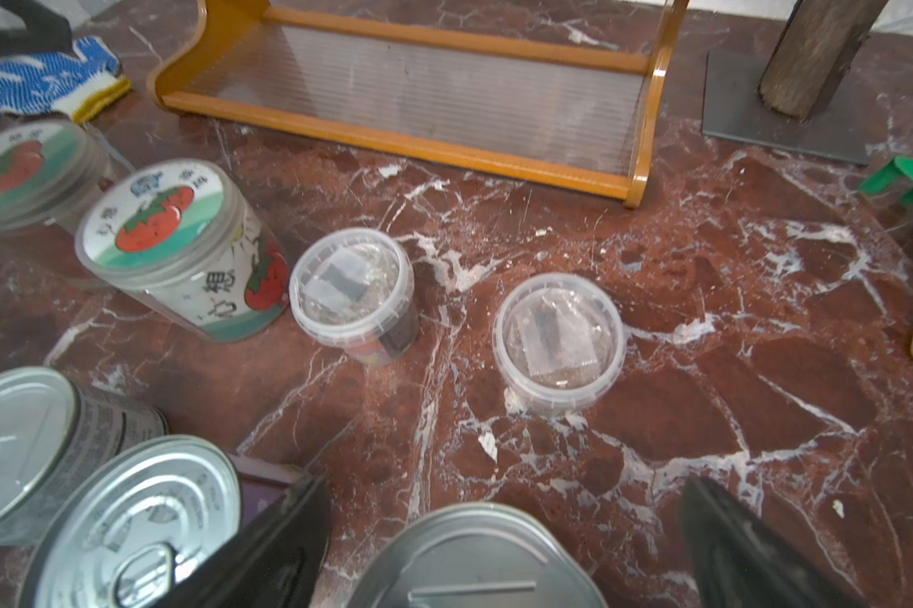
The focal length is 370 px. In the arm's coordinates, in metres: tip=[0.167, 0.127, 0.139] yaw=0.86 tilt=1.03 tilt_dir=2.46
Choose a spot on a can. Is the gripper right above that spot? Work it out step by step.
Can: at (160, 507)
Where the gripper would land: (519, 515)
Error right in the image ≈ -0.140 m
Error up in the image ≈ -0.001 m
Image right, in the arm's axes = (cos(yaw), sin(yaw)) = (cos(0.86), sin(0.86)) = (0.652, 0.758)
Image up, in the arm's axes = (-sin(yaw), cos(yaw)) = (-0.758, 0.652)
Move = error right × image right + error up × image up = -0.140 × (0.652, 0.758) + (-0.001) × (-0.758, 0.652) = (-0.091, -0.107) m
Target = tip + move = (0.167, 0.127) + (-0.091, -0.107) = (0.076, 0.020) m
Distance to move = √((-0.091)² + (-0.107)²) = 0.140 m
Lined up (within 0.02 m)? 0.140 ≥ 0.02, so no
